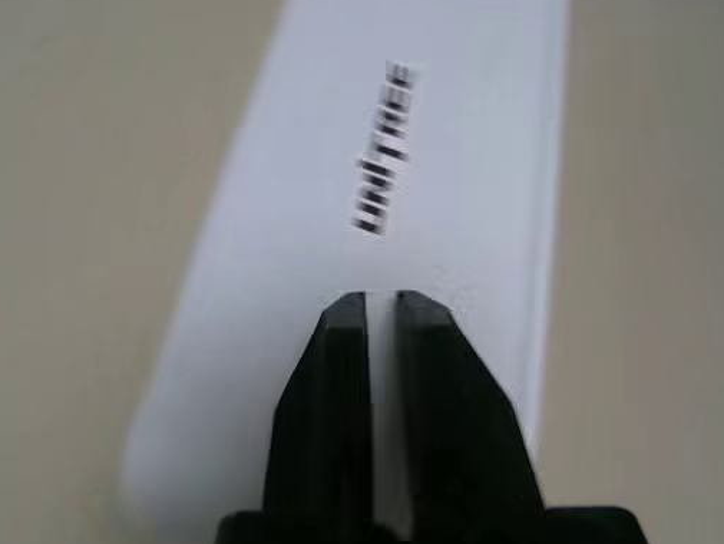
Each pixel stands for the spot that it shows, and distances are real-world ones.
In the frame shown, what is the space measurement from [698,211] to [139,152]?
173 millimetres

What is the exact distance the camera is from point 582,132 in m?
0.184

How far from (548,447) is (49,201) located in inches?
6.48

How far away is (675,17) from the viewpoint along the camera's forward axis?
20.8cm

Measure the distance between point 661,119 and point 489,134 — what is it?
0.212 feet

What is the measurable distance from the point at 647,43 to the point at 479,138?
8.8cm

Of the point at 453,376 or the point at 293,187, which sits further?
the point at 293,187

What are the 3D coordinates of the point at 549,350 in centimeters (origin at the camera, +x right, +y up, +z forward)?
(4.9, -2.1, 14.9)

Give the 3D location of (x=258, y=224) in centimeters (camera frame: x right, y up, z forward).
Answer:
(-2.7, 1.2, 14.8)

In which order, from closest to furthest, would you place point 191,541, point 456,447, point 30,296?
point 456,447, point 191,541, point 30,296

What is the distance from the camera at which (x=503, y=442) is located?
83 mm

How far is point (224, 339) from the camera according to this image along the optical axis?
13.4 centimetres

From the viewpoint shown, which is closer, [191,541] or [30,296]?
[191,541]

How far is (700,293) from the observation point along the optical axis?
0.511ft

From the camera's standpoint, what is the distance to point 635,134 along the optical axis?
0.183m

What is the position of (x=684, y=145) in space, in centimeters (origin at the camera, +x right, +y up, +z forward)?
(10.1, 3.9, 18.0)

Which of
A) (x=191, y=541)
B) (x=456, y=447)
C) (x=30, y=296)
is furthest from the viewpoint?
(x=30, y=296)

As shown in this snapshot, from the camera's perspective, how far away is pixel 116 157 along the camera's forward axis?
184 millimetres

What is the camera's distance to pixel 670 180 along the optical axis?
174mm

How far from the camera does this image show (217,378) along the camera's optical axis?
5.14 inches

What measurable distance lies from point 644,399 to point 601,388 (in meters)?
0.010

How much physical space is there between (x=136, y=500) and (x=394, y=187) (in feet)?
0.336
